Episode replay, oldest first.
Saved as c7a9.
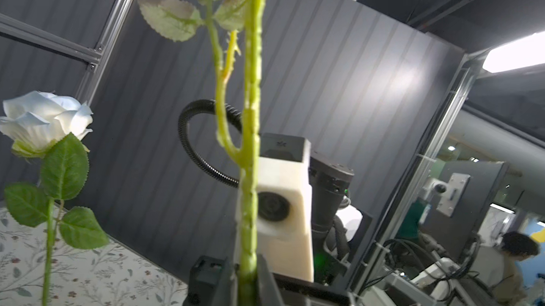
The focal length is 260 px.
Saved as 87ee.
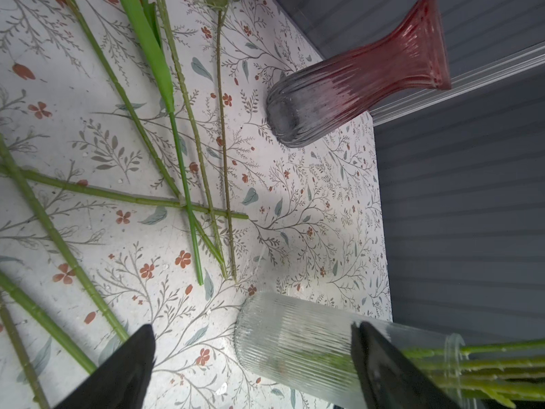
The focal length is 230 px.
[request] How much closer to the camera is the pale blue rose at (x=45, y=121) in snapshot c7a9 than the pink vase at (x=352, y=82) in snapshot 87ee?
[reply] 5.5 cm
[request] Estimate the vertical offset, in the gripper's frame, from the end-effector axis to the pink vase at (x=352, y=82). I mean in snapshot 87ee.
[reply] up: 8.8 cm
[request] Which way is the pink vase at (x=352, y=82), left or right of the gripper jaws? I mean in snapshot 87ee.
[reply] right
